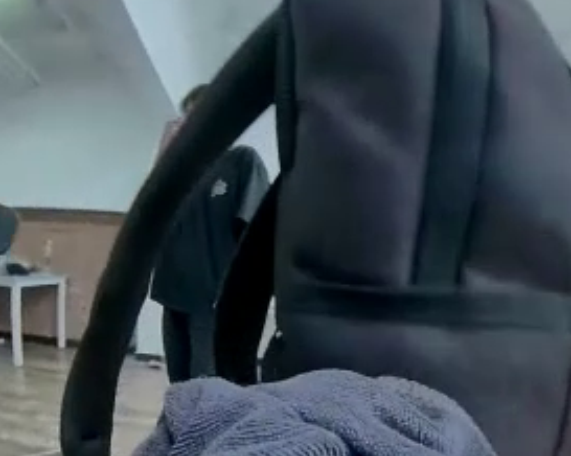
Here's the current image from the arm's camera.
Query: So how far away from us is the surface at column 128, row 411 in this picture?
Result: I'd say 1.83m.
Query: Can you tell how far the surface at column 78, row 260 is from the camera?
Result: It's roughly 3.18m from the lens.
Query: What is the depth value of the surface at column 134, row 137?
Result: I'd say 3.29m.
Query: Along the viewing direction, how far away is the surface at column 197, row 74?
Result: Its depth is about 2.88m.
